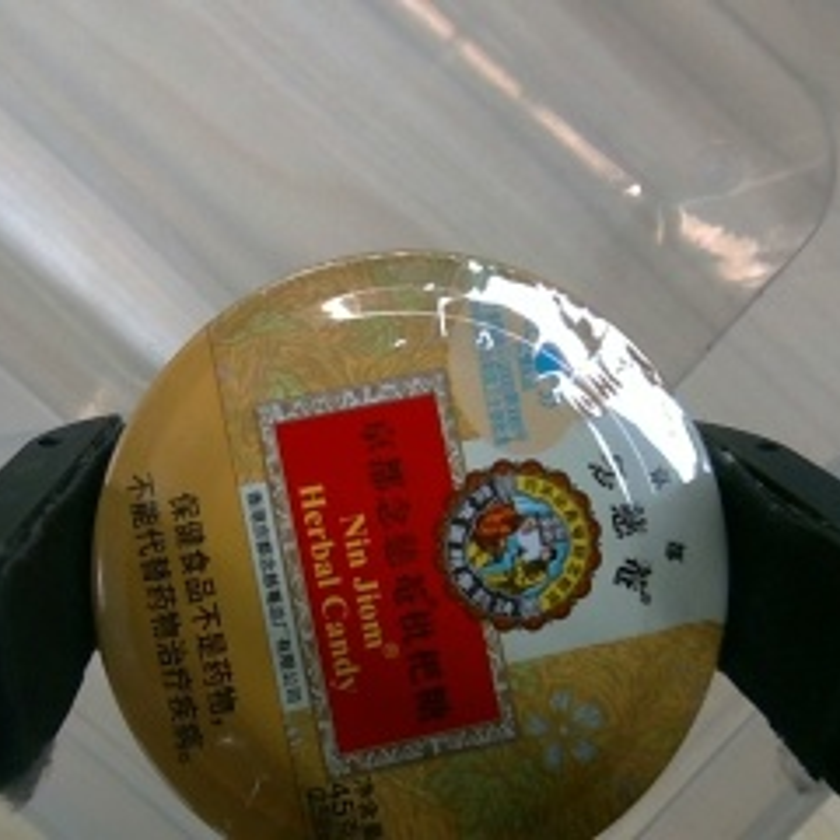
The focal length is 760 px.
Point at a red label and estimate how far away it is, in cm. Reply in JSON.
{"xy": [365, 467], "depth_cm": 7.2}
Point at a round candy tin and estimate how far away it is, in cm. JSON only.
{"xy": [411, 523], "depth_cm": 7.1}
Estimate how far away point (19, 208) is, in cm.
18.2
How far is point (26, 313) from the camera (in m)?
0.183
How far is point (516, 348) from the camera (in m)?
0.073
